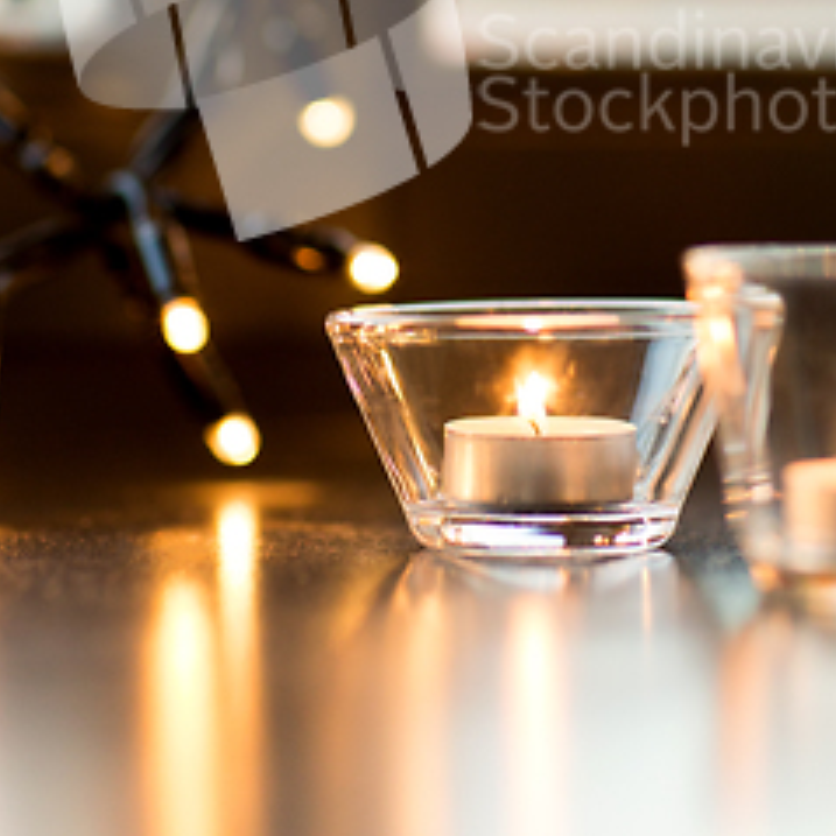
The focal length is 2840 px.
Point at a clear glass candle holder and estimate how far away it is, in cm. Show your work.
Pixel: (533, 421)
Opposite edges: (355, 393), (704, 445)
Size in the image = sqrt((704 - 355)^2 + (445 - 393)^2) = 353 px
Actual size ≈ 7.1 cm
Distance = focal length * actual size / size in the image = 2840 * 7.1 / 353 = 57.1 cm
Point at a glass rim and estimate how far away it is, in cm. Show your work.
Pixel: (519, 316)
Opposite edges: (327, 320), (694, 316)
Size in the image = sqrt((694 - 327)^2 + (320 - 316)^2) = 367 px
Actual size ≈ 7.4 cm
Distance = focal length * actual size / size in the image = 2840 * 7.4 / 367 = 57.3 cm
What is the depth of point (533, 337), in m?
0.570
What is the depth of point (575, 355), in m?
0.571
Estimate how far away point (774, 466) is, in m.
0.519
